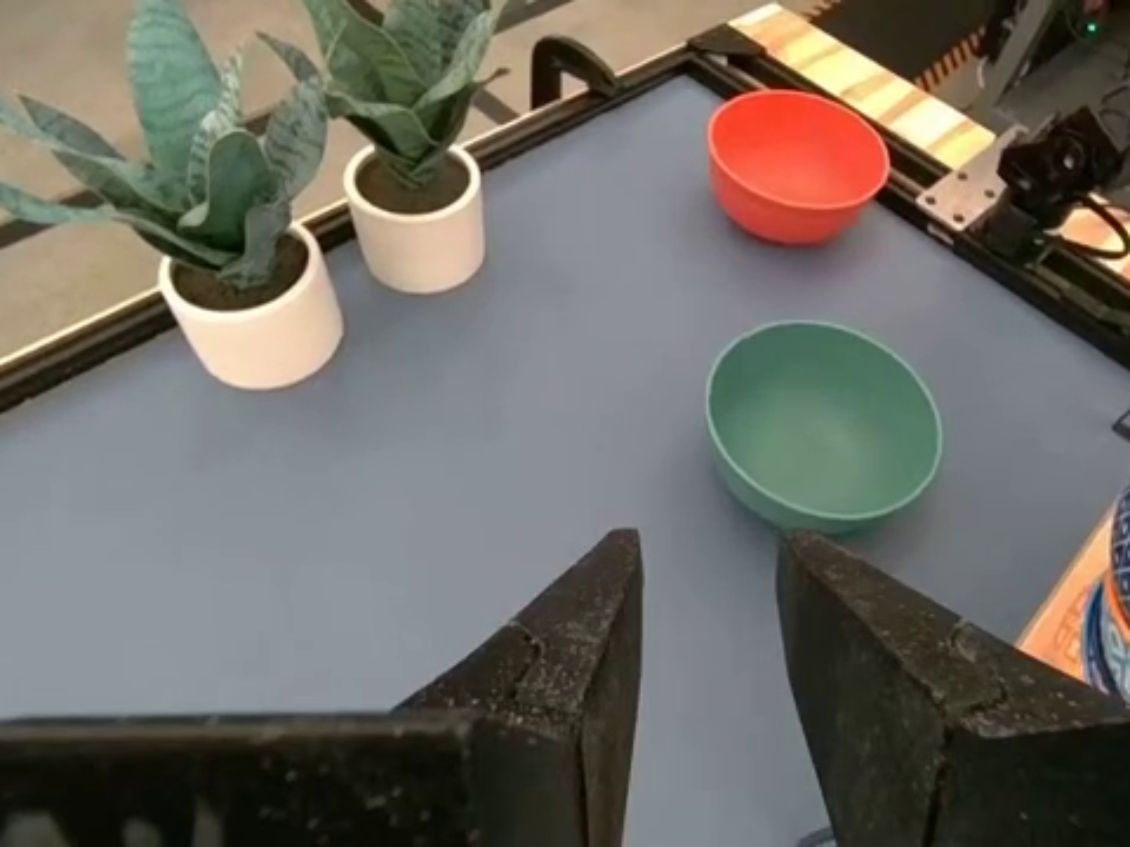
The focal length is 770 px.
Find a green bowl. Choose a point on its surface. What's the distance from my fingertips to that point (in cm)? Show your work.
Where the fingertips would meet: at (711, 564), depth ≈ 11.0 cm
Green bowl: at (825, 422), depth ≈ 54.2 cm
Ahead = object depth − fingertip depth = 54.2 − 11.0 = 43.2 cm
Right of the fingertips ≈ 12.1 cm
Down from the fingertips ≈ -2.5 cm
Distance = √(ahead² + right² + down²) = √(43.2² + 12.1² + (-2.5)²) = 44.9 cm
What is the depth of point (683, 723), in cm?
43.2
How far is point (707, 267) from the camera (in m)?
0.637
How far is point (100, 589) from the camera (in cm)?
43.3
